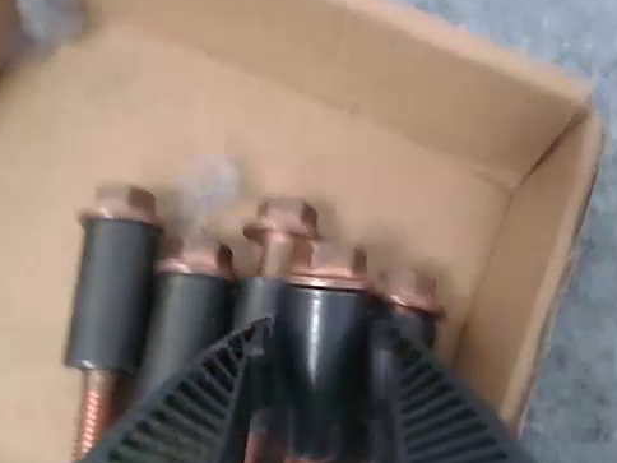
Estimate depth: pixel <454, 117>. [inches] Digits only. 6.1
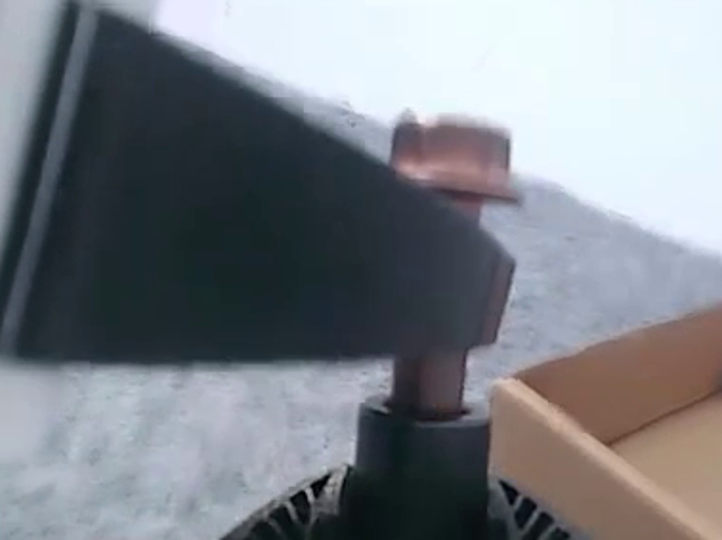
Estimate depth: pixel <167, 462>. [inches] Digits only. 9.1
